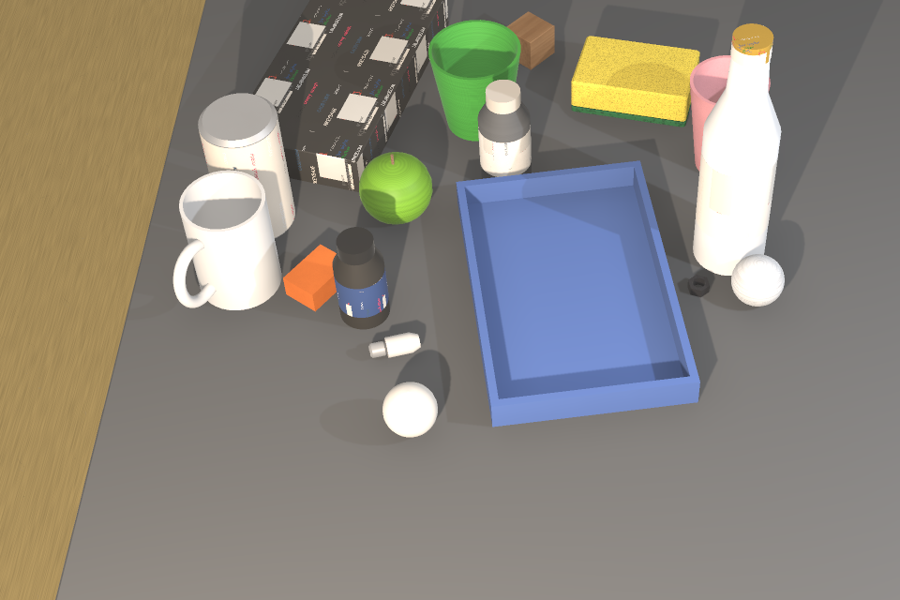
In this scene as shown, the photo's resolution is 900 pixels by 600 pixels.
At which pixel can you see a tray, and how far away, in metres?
(573, 295), 1.293 metres

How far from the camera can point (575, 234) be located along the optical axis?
1.338 m

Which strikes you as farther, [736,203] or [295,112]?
[295,112]

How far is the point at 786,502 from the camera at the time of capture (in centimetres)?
115.2

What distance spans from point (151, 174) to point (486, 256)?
5.035ft

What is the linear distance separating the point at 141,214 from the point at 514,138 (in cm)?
146.7

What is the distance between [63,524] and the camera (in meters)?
2.269

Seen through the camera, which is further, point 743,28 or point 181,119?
point 181,119

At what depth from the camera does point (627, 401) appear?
120.6 cm

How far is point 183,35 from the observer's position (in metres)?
2.997

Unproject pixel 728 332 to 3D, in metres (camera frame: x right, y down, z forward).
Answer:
(0.226, 0.026, 1.262)

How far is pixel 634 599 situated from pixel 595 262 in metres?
0.322

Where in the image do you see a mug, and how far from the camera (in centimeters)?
(232, 253), 125.5 centimeters

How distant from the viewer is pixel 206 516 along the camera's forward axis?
3.848 ft

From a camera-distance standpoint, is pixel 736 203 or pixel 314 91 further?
pixel 314 91

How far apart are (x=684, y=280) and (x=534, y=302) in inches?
5.03

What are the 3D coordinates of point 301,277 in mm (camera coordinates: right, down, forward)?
(-124, -18, 1299)

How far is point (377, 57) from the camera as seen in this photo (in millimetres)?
1452

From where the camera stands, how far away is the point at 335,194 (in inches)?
54.79
